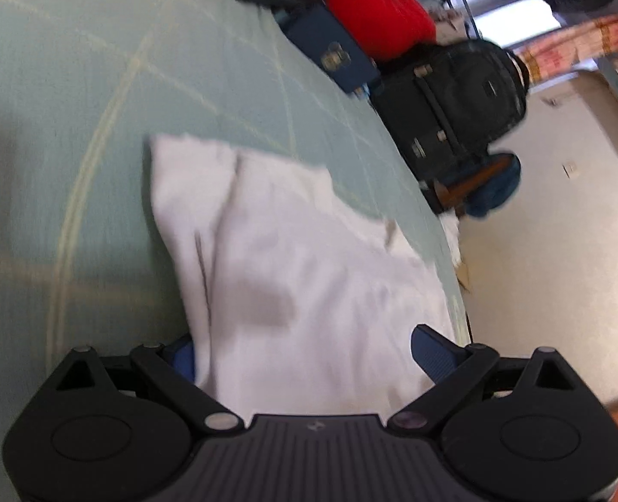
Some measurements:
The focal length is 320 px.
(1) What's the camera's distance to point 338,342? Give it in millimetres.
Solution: 197 mm
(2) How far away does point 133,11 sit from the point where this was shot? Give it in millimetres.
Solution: 163 mm
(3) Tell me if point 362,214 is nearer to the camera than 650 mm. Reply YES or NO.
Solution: YES
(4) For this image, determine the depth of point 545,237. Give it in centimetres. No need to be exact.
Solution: 141 cm
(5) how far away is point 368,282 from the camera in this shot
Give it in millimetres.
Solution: 263 mm
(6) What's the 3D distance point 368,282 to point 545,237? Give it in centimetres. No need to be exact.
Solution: 170 cm
